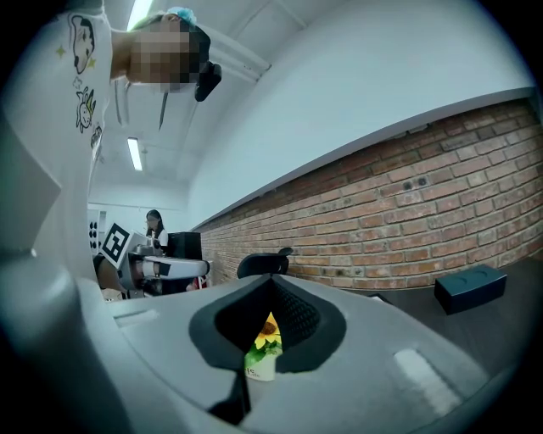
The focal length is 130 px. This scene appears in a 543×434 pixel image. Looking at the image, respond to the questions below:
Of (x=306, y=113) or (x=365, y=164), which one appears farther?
(x=306, y=113)

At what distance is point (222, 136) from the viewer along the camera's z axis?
1.440 m

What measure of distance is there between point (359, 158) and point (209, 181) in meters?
1.737

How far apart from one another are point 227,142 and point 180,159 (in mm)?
1900

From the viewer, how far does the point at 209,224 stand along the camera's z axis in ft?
6.741

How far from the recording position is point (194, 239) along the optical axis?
1.585 m

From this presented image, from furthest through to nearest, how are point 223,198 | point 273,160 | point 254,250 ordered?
point 223,198 → point 254,250 → point 273,160

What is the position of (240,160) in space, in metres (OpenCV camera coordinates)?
(-0.288, -0.469, 1.063)

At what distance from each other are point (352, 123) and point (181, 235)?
1905 millimetres

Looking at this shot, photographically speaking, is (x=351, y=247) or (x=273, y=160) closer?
(x=351, y=247)

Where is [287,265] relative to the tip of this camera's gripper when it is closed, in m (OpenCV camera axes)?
(0.072, 0.190, 0.471)

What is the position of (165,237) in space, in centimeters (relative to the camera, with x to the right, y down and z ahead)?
(-135.0, 29.7, 131.5)

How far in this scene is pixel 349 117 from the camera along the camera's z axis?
0.429 metres

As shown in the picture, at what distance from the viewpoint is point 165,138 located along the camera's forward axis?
1708 millimetres

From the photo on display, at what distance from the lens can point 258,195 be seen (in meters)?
0.987

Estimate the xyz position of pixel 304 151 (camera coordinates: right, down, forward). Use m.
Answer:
(0.156, -0.318, 0.606)

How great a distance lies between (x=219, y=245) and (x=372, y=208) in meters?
1.785

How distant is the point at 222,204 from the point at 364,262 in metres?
1.289

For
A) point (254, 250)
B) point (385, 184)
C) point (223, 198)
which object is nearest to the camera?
point (385, 184)

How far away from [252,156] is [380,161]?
0.826 meters

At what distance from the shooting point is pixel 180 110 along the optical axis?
4.339 ft

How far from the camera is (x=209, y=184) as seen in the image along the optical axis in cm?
166.3

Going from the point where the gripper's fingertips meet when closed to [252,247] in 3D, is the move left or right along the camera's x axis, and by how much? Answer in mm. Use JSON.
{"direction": "left", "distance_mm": 181}

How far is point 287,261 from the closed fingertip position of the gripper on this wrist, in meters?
0.509

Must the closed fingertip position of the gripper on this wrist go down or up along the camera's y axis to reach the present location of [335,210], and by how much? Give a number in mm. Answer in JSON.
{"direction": "up", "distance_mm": 70}

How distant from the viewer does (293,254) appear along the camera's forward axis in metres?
0.796

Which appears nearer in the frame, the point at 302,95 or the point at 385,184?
the point at 385,184
